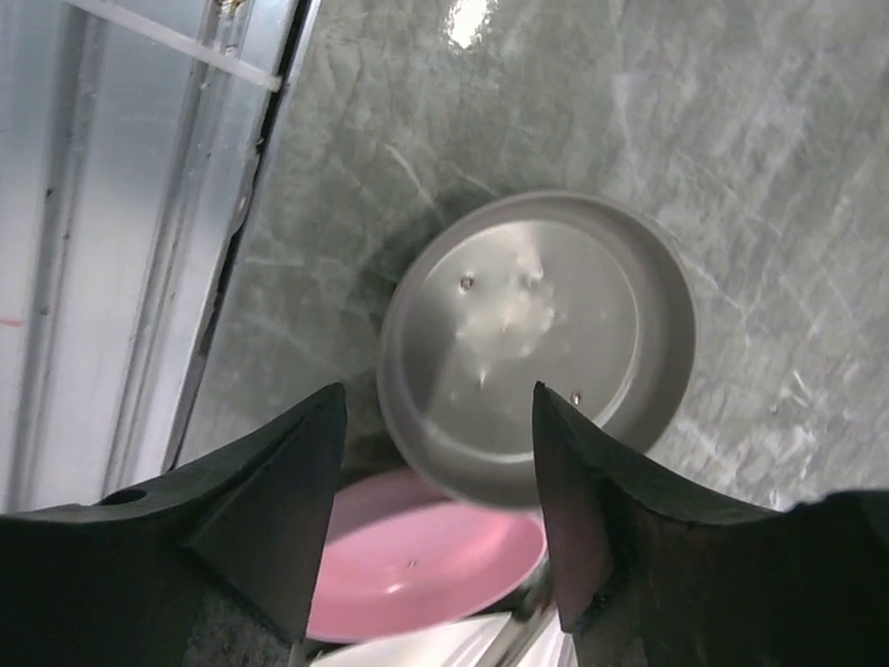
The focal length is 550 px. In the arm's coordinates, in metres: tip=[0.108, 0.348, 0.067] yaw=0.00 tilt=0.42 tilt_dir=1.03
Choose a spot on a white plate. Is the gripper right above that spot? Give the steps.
White plate: at (454, 645)
Where the gripper would land: (410, 319)
Offset right in the picture ≈ 0.013 m
Offset up in the picture ≈ -0.193 m
Picture right, in the arm's axes = (cos(yaw), sin(yaw)) = (cos(0.00), sin(0.00)) = (1.000, 0.000)
Picture up, in the arm's axes = (-sin(yaw), cos(yaw)) = (0.000, 1.000)
Move = offset right * picture right + offset up * picture up = 0.013 * (1.000, 0.000) + (-0.193) * (0.000, 1.000) = (0.013, -0.193) m
New position = tip + move = (0.108, 0.348) + (0.013, -0.193) = (0.121, 0.155) m
Length of the move = sqrt(0.013^2 + (-0.193)^2) = 0.193 m
Lined up (within 0.02 m)? 0.193 >= 0.02, so no
